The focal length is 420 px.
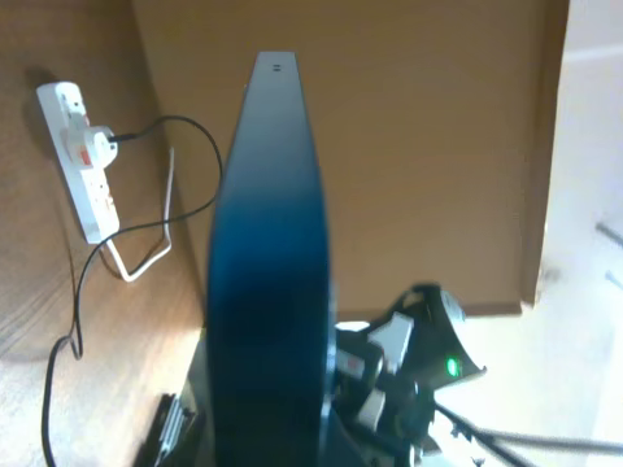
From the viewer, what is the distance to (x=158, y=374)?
2.383ft

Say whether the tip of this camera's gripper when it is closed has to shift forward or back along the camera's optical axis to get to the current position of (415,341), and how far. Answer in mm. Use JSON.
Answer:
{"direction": "forward", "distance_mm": 190}

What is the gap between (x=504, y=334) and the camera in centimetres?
304.9

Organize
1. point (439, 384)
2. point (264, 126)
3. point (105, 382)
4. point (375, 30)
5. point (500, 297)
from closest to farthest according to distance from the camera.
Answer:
point (264, 126), point (439, 384), point (105, 382), point (375, 30), point (500, 297)

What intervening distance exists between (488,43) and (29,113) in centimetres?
77.8

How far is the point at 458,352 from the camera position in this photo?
27.4 centimetres

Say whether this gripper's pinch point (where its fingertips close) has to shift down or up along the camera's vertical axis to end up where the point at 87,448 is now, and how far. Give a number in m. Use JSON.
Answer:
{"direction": "down", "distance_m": 0.230}

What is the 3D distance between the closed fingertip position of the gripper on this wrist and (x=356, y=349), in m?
0.121

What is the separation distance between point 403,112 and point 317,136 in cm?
17.8

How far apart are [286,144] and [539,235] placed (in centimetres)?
101.4

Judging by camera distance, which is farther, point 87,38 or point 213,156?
point 213,156

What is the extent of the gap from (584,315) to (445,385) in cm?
324.0

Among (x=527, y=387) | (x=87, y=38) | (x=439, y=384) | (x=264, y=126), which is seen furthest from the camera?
(x=527, y=387)

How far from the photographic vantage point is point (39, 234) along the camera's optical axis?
44.8cm

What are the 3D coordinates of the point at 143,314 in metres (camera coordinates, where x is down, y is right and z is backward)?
(0.137, -0.285, -0.692)

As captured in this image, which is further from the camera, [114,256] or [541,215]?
[541,215]

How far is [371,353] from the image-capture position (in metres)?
0.209

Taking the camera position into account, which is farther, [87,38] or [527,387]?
[527,387]

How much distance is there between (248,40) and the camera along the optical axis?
819 mm

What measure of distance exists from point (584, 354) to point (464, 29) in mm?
3074

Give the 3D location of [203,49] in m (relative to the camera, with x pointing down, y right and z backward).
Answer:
(-0.368, -0.218, -0.828)

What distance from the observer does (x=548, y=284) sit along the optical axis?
291.1 cm

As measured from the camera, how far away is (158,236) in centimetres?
79.3

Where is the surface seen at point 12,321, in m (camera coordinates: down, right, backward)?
(0.087, -0.296, -0.392)

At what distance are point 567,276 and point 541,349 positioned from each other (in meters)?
0.580

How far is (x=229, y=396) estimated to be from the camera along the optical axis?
61 millimetres

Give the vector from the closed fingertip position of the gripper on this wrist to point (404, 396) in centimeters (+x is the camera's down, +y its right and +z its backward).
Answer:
(5.1, 5.6, -12.9)
